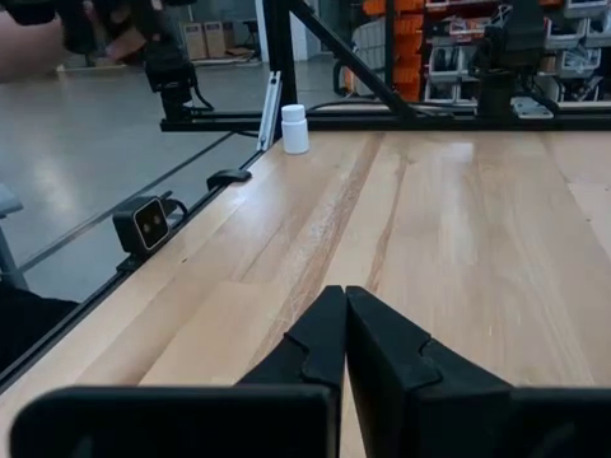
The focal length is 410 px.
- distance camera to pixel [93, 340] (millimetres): 319
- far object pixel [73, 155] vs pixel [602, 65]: pixel [73, 155]
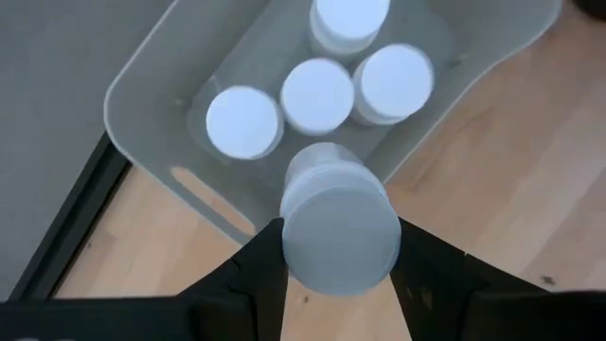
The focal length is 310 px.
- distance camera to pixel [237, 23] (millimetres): 195
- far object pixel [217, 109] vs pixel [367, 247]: pixel [217, 109]
